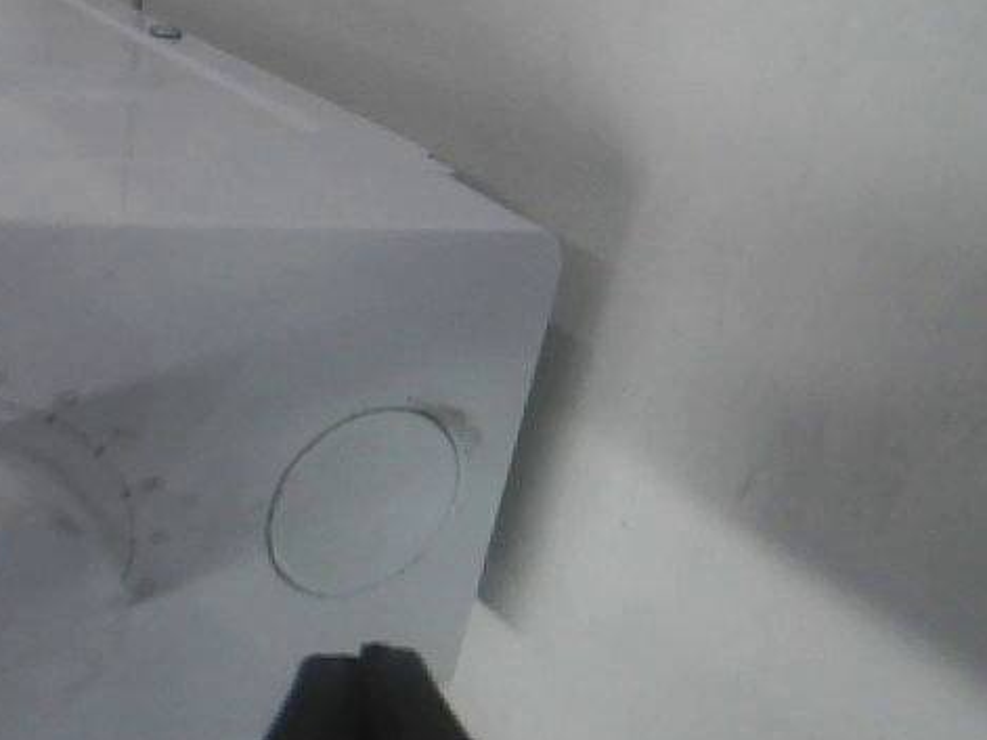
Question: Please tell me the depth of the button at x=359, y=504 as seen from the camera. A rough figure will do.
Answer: 0.16 meters.

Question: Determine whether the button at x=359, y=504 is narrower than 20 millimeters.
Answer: No.

